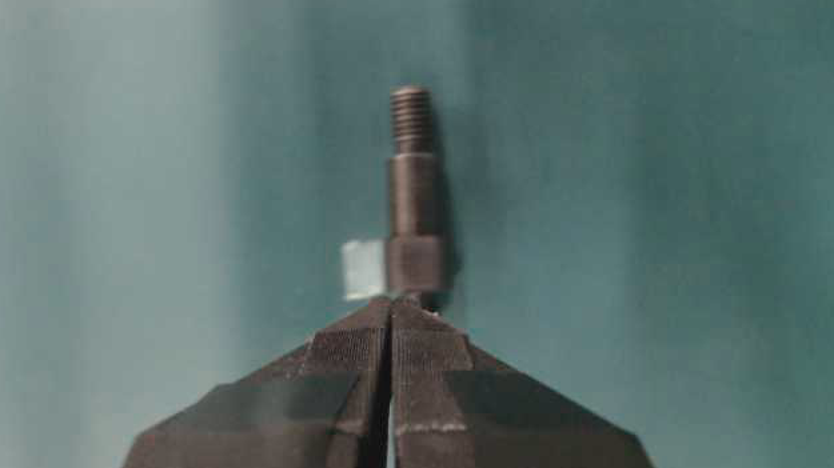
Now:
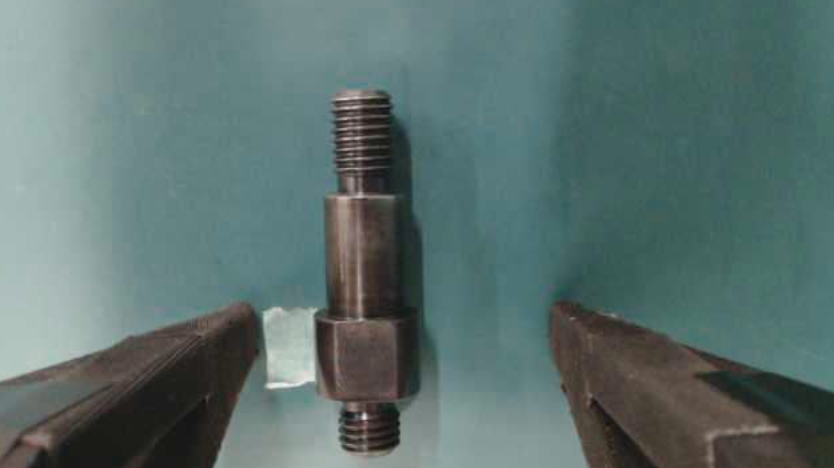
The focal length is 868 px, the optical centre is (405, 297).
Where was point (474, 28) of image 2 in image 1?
[483, 45]
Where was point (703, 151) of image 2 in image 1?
[642, 122]
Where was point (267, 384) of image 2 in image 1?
[347, 296]
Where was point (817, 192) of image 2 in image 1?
[723, 149]
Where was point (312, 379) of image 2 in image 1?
[379, 288]
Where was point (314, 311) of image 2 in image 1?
[379, 240]
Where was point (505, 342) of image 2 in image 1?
[512, 260]
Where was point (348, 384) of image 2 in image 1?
[405, 281]
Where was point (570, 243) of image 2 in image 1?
[554, 189]
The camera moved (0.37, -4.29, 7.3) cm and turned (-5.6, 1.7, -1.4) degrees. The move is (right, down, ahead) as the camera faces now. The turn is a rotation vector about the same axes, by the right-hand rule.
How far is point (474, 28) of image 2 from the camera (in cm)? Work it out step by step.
In image 1: (483, 45)
Lens distortion: small
With the camera's turn undone = (483, 45) rotated by (5.6, -1.7, 1.4) degrees = (467, -47)
Disparity in y = -47 - 28 = -75 px
Pixels from centre = -47 - 297 = -344 px
Depth = (focal length * move down - pixels from centre * move ahead) / disparity = (868 * (-4.29) - (-344) * 7.3) / (-75) = (-3723.72 - (-2511.2)) / (-75) = -1212.52 / (-75) = 16.2 cm
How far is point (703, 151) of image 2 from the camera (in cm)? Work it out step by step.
In image 1: (642, 122)
Lens distortion: small
With the camera's turn undone = (642, 122) rotated by (5.6, -1.7, 1.4) degrees = (625, 39)
Disparity in y = 39 - 151 = -112 px
Pixels from centre = 39 - 297 = -258 px
Depth = (focal length * move down - pixels from centre * move ahead) / disparity = (868 * (-4.29) - (-258) * 7.3) / (-112) = (-3723.72 - (-1883.4)) / (-112) = -1840.32 / (-112) = 16.4 cm
